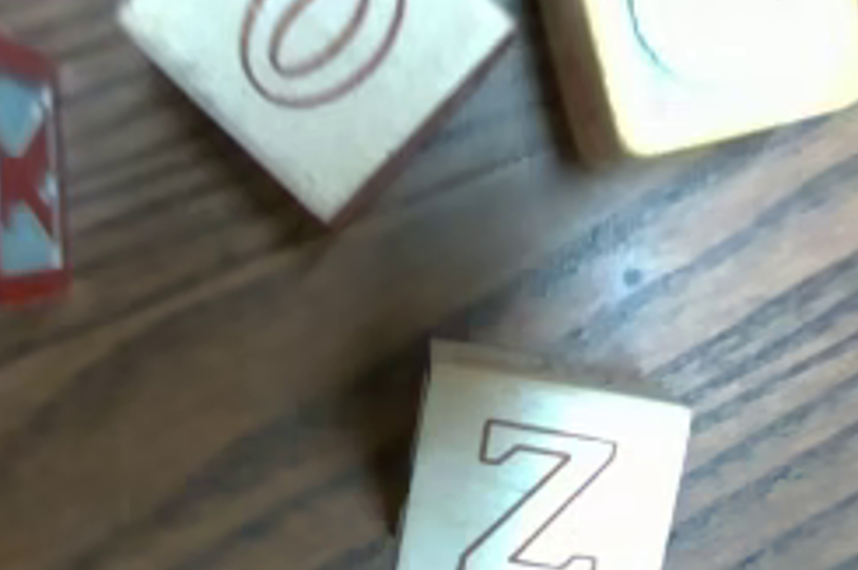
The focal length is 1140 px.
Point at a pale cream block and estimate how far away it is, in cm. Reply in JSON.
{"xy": [551, 452], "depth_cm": 12.8}
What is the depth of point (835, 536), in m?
0.17
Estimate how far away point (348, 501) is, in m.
0.16
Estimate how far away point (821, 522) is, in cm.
16.6
